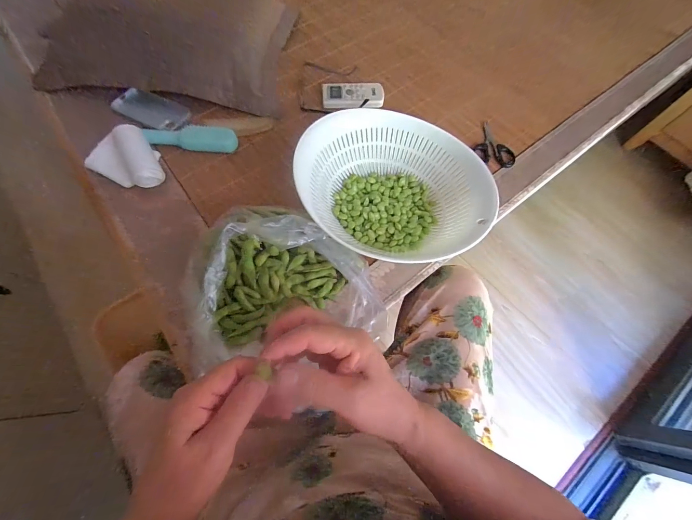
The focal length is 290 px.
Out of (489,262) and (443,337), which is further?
(489,262)

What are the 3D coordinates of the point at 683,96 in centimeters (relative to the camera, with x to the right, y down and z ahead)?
(117.0, -56.4, 100.8)

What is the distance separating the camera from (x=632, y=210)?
1.117m

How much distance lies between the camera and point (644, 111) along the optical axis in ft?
3.630

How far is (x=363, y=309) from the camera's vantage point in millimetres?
406

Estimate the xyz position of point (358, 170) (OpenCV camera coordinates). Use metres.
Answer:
(0.021, -0.153, 0.499)

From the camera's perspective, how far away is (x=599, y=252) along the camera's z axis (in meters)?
1.032

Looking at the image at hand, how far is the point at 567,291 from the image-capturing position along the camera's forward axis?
0.938 meters

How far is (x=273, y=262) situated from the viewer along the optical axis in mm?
402

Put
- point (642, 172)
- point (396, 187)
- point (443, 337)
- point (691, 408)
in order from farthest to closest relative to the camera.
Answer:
point (642, 172)
point (691, 408)
point (396, 187)
point (443, 337)

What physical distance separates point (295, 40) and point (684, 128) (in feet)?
4.467

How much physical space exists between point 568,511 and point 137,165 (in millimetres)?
687

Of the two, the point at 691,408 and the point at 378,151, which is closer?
the point at 378,151

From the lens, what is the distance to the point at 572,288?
3.072 feet

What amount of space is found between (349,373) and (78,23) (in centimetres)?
74.8

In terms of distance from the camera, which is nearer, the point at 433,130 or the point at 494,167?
the point at 433,130

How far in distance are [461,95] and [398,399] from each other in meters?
0.636

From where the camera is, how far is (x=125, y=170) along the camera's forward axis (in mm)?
494

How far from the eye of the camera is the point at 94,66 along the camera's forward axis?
0.550 m

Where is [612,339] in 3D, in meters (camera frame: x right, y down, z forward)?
(0.797, 0.237, 0.871)

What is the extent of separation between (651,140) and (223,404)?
1645 millimetres

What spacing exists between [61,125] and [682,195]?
70.29 inches

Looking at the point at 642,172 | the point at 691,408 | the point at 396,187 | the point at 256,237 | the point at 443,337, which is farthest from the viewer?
the point at 642,172
